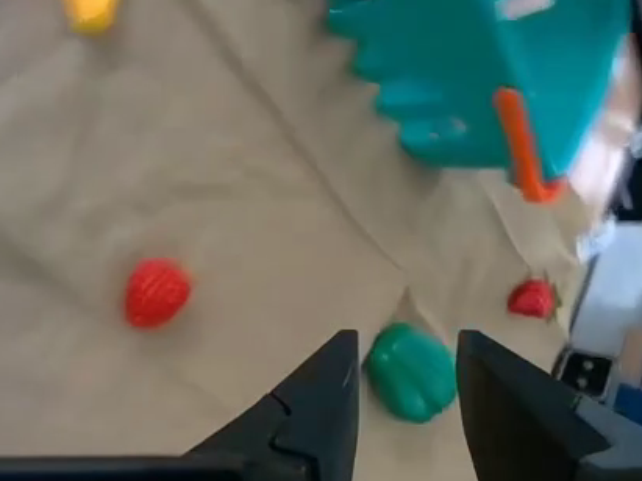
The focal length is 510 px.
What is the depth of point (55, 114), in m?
0.172
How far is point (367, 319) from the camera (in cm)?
28.8
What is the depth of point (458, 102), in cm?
24.5
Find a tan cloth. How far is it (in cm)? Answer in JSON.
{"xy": [185, 141], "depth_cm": 20.8}
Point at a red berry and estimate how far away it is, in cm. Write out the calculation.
Position in the image: (156, 295)
Edge pixels: (158, 258), (158, 325)
Apparent size = 325 − 258 = 67 px
Real size ≈ 2.6 cm
Depth = focal length × real size ÷ apparent size = 510 × 2.6 ÷ 67 = 19.8 cm
